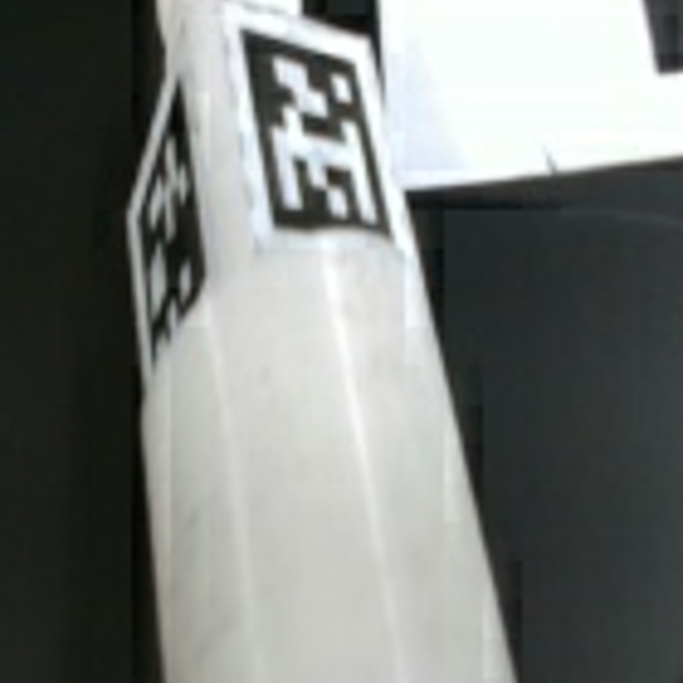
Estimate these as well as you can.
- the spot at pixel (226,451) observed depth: 90 millimeters
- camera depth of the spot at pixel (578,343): 138 millimeters
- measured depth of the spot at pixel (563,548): 127 millimeters
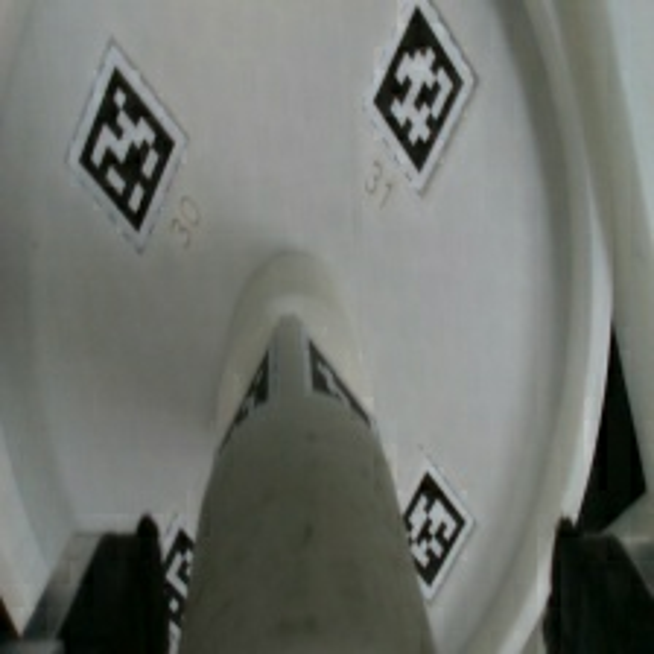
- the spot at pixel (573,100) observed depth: 140 millimeters
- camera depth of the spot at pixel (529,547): 170 millimeters
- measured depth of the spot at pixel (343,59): 138 millimeters
